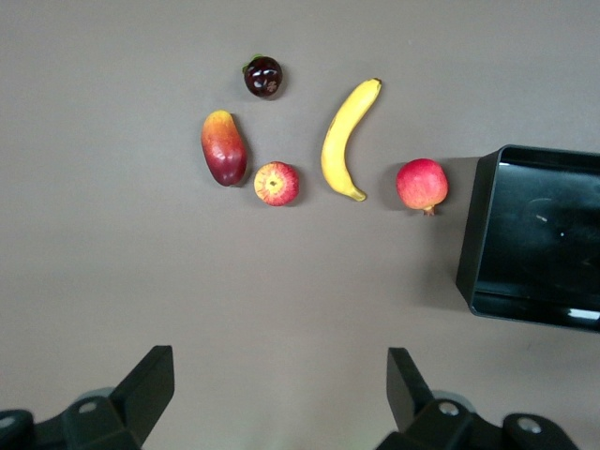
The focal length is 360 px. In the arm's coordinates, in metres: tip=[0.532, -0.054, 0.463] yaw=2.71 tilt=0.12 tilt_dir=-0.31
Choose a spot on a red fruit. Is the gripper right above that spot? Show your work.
Red fruit: pixel (422, 182)
Where the gripper would land: (328, 236)
Gap right in the picture ≈ 0.141 m
Gap up in the picture ≈ 0.088 m
Picture right, in the arm's axes = (cos(yaw), sin(yaw)) = (cos(2.71), sin(2.71)) = (-0.908, 0.418)
Picture up, in the arm's axes = (-sin(yaw), cos(yaw)) = (-0.418, -0.908)
Move = gap right × picture right + gap up × picture up = 0.141 × (-0.908, 0.418) + 0.088 × (-0.418, -0.908) = (-0.165, -0.021) m
New position = tip + move = (0.532, -0.054) + (-0.165, -0.021) = (0.367, -0.075) m
Distance to move = √((-0.165)² + (-0.021)²) = 0.166 m
Lined up (within 0.02 m)? 0.166 ≥ 0.02, so no
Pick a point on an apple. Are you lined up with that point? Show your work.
Apple: pixel (276, 180)
Where the gripper would land: (328, 236)
Gap right in the picture ≈ -0.077 m
Gap up in the picture ≈ 0.097 m
Picture right, in the arm's axes = (cos(yaw), sin(yaw)) = (cos(2.71), sin(2.71)) = (-0.908, 0.418)
Picture up, in the arm's axes = (-sin(yaw), cos(yaw)) = (-0.418, -0.908)
Move = gap right × picture right + gap up × picture up = -0.077 × (-0.908, 0.418) + 0.097 × (-0.418, -0.908) = (0.029, -0.120) m
New position = tip + move = (0.532, -0.054) + (0.029, -0.120) = (0.561, -0.174) m
Distance to move = √(0.029² + (-0.120)²) = 0.123 m
Lined up (within 0.02 m)? 0.123 ≥ 0.02, so no
